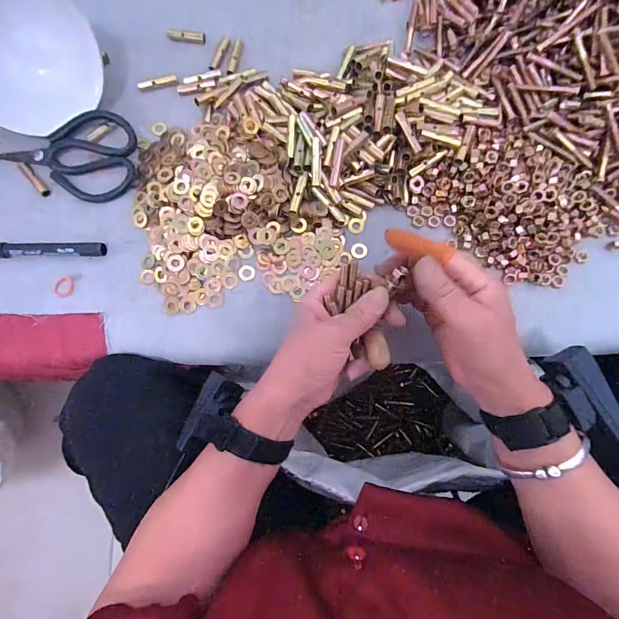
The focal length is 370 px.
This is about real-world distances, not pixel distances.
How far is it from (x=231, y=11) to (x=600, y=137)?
0.420m

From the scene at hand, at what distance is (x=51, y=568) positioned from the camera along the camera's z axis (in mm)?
750

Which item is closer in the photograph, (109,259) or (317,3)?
(109,259)

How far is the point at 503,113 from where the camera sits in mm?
384

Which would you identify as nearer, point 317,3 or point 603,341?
point 603,341

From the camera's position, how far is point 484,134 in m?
0.375

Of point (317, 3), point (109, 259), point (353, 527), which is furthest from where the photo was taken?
point (317, 3)

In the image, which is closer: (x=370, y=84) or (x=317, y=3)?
(x=370, y=84)

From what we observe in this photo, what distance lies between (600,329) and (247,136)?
0.396 m

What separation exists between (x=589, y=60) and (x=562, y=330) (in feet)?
0.848

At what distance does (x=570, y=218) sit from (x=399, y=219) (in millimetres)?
167

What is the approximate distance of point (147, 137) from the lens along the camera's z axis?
0.393 meters

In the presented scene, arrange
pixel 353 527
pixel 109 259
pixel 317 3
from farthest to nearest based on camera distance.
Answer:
pixel 317 3, pixel 109 259, pixel 353 527

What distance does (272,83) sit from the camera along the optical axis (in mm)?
401

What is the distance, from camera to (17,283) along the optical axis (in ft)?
1.218

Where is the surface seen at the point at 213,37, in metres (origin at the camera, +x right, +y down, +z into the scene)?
(-0.109, -0.309, 0.413)

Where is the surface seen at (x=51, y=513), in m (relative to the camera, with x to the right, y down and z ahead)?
(-0.549, 0.433, 0.770)

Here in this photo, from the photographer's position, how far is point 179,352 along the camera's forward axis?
360 millimetres

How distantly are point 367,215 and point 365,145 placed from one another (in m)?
0.067

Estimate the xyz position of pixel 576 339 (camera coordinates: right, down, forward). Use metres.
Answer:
(0.255, 0.029, 0.353)

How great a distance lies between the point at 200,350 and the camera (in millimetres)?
364

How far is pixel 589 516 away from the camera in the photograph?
0.261m

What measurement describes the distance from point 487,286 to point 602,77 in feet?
0.854
